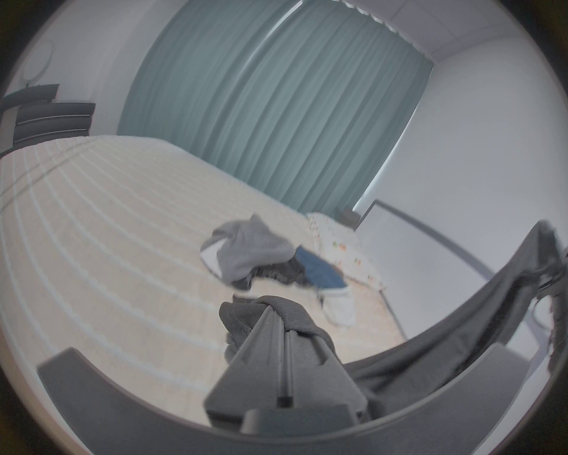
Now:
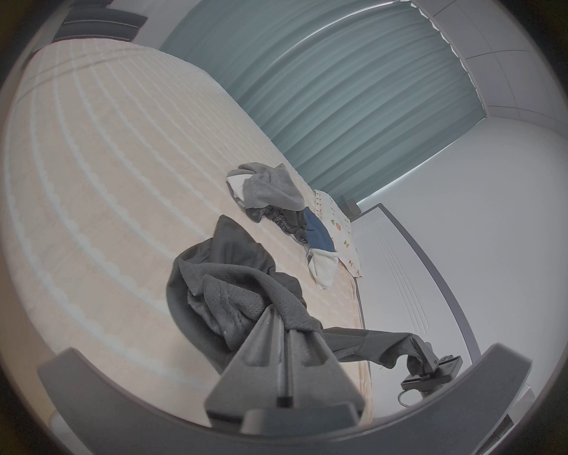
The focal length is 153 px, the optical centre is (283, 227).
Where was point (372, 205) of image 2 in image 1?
[369, 204]
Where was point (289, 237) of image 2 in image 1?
[291, 287]
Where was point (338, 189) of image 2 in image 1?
[330, 202]
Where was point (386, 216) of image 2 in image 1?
[387, 211]
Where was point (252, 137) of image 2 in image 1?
[224, 189]
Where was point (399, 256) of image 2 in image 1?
[418, 250]
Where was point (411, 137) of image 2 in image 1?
[378, 122]
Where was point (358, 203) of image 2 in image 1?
[354, 209]
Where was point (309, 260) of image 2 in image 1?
[321, 304]
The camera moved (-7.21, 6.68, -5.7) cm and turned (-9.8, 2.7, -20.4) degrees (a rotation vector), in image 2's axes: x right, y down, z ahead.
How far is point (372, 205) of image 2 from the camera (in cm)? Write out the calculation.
Match in image 1: (369, 204)
Lens distortion: too large to triangulate
Estimated depth ≈ 134.5 cm
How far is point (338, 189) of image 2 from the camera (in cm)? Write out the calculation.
Match in image 1: (330, 202)
Lens distortion: small
With the camera's turn undone = (330, 202) rotated by (9.8, -2.7, 20.4) degrees = (334, 193)
Disparity in x = 334 - 338 = -4 px, too small to triangulate
Estimated depth ≈ 162.5 cm
